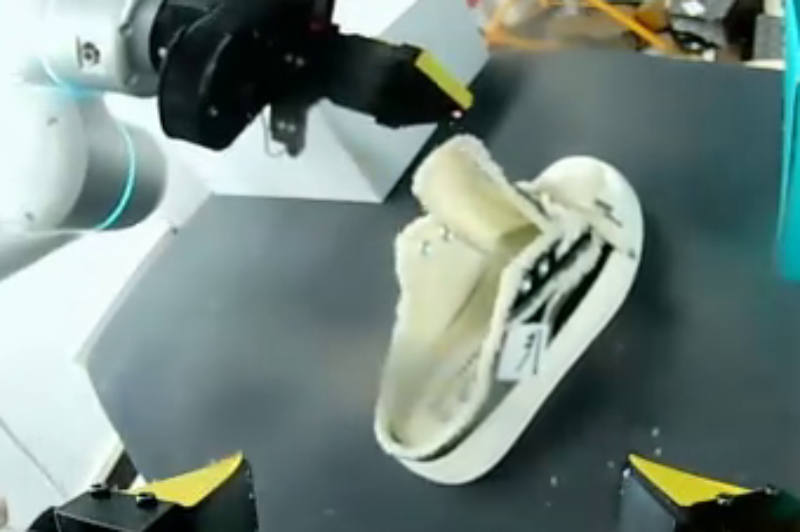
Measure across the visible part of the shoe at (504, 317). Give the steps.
Physical size ≈ 13.0 cm
Edge pixels: (398, 299), (598, 334)
Size in the image = √((598 - 398)² + (334 - 299)²) = 203 px
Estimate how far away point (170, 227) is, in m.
1.175
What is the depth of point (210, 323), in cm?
52.8
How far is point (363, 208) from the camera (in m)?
0.529
